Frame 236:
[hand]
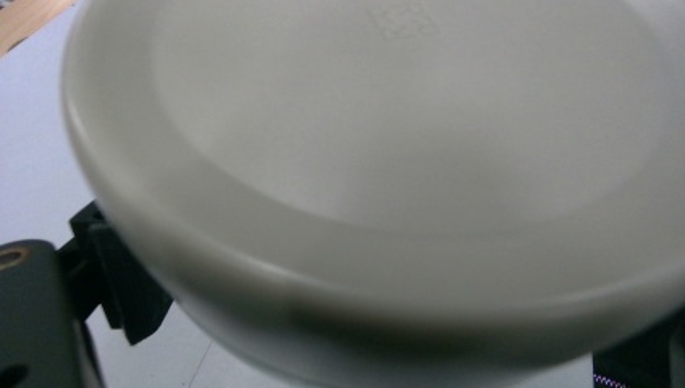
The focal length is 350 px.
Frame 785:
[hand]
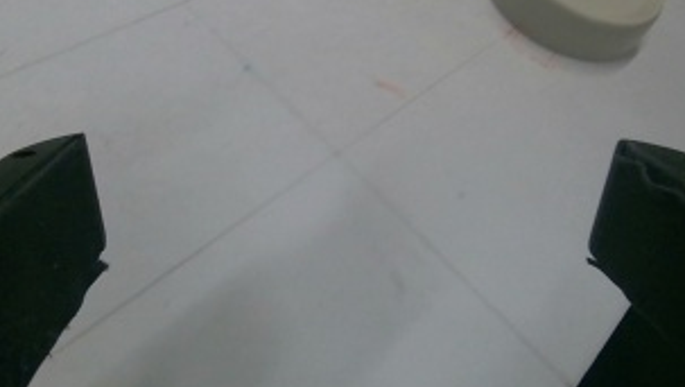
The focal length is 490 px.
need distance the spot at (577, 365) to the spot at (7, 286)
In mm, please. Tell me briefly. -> Around 158 millimeters.
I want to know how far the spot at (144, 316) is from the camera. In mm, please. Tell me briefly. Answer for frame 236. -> Its depth is about 81 millimeters.
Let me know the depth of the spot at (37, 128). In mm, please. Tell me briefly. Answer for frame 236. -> It's 272 millimeters away.
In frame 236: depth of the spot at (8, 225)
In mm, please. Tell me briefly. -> The depth is 230 millimeters.
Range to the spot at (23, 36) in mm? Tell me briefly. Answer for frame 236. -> The spot at (23, 36) sits about 351 millimeters away.
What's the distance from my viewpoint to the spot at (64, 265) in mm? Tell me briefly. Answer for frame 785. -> 72 millimeters.
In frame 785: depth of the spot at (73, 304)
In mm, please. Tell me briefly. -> 75 millimeters from the camera.
